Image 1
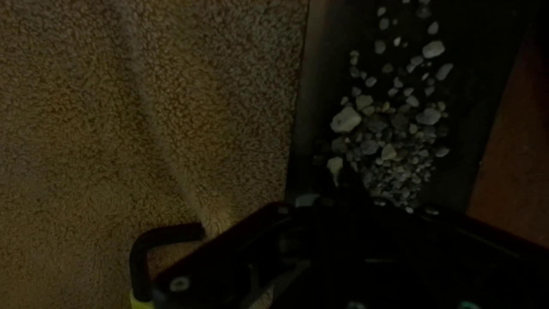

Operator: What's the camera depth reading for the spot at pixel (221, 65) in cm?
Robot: approximately 16.7 centimetres
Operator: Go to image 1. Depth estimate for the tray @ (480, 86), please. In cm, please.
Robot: approximately 15.9 centimetres
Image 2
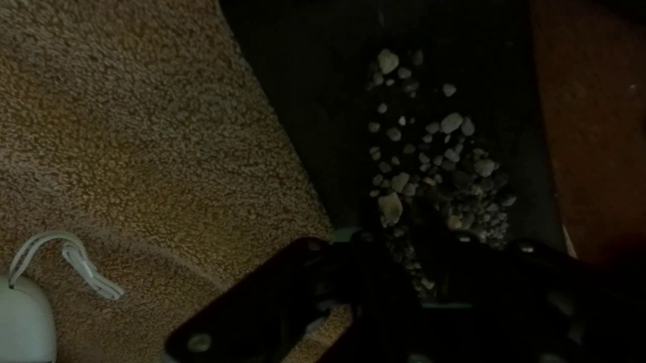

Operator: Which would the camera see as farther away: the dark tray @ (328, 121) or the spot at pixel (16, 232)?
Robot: the spot at pixel (16, 232)
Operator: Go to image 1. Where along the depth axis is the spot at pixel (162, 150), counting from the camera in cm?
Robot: approximately 18.1 centimetres
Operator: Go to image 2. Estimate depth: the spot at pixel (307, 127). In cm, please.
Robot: approximately 16.6 centimetres
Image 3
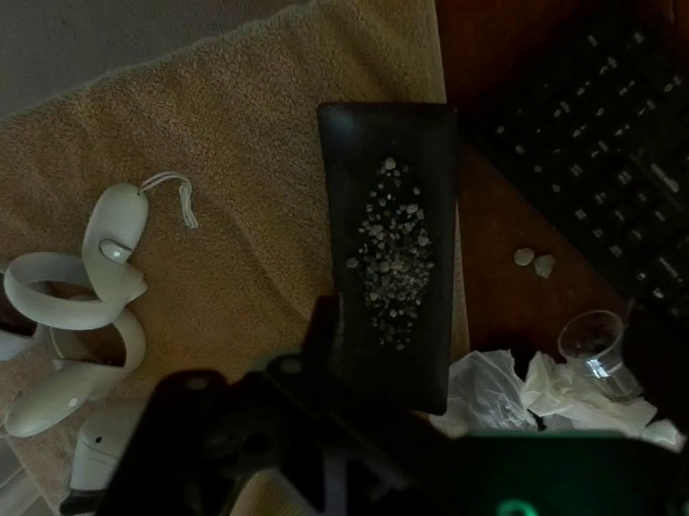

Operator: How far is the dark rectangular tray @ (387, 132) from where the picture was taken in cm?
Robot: approximately 37.7 centimetres
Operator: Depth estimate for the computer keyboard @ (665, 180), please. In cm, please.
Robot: approximately 34.3 centimetres
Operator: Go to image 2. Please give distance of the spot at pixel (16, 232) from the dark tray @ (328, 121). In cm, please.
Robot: approximately 18.0 centimetres
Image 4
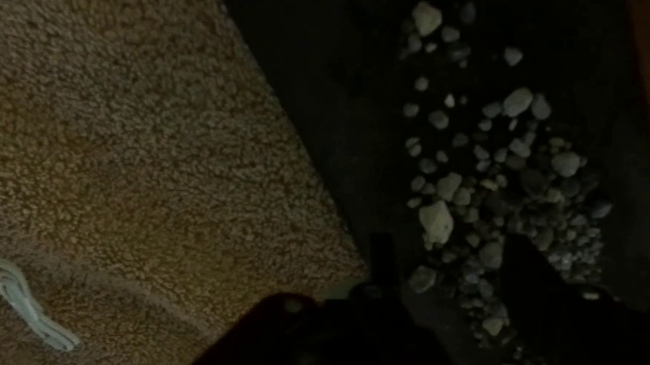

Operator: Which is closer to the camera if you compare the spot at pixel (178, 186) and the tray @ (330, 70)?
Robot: the tray @ (330, 70)
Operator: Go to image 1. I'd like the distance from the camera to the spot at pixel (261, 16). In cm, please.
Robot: approximately 16.0 centimetres
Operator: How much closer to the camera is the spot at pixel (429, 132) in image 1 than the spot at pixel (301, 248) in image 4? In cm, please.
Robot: 3.7 centimetres
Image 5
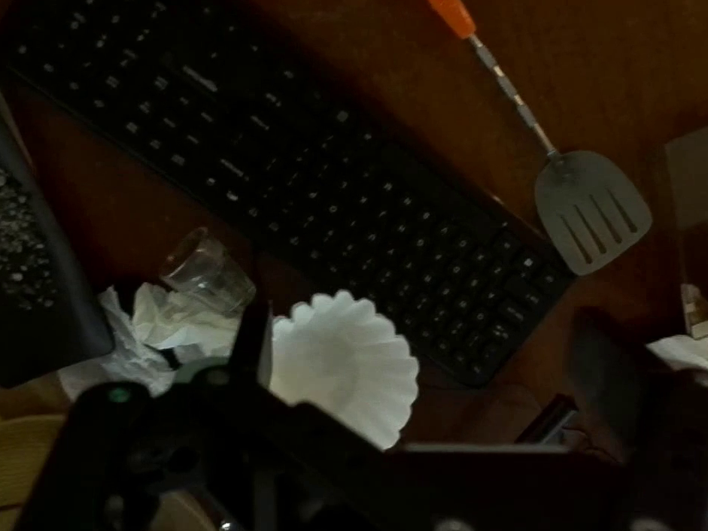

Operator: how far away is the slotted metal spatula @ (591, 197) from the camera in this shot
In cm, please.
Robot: approximately 43.9 centimetres
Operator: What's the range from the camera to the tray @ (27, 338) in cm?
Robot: approximately 41.9 centimetres
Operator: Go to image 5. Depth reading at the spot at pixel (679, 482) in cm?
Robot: approximately 8.3 centimetres
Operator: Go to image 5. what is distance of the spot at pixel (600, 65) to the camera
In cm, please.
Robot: approximately 42.2 centimetres
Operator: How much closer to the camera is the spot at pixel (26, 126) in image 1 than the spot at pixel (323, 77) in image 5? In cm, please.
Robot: 21.6 centimetres
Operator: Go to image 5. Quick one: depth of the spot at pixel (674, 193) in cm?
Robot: approximately 45.9 centimetres
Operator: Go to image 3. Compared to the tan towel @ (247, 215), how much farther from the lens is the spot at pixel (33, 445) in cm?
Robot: approximately 20.9 centimetres
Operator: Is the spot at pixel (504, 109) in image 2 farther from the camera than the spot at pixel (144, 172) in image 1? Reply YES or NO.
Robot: NO
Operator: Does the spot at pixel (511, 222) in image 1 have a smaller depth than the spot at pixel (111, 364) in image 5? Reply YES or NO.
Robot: YES
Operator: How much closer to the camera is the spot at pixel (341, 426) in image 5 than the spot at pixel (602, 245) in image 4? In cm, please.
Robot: 8.8 centimetres
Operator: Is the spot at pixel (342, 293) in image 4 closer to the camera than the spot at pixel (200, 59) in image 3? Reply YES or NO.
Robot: YES
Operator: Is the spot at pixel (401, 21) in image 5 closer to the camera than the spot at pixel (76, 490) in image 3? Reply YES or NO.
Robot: YES
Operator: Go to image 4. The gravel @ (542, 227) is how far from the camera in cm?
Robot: approximately 18.0 centimetres
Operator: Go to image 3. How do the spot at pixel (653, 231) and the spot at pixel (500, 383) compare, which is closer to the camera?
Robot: the spot at pixel (653, 231)
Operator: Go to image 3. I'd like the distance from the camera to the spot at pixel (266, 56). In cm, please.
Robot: approximately 40.1 centimetres
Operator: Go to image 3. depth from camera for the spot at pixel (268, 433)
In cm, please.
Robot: approximately 11.6 centimetres
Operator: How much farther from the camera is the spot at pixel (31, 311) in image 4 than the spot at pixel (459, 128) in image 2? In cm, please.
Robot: 4.7 centimetres
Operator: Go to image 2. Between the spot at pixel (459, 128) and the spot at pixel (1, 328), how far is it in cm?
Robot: approximately 25.3 centimetres
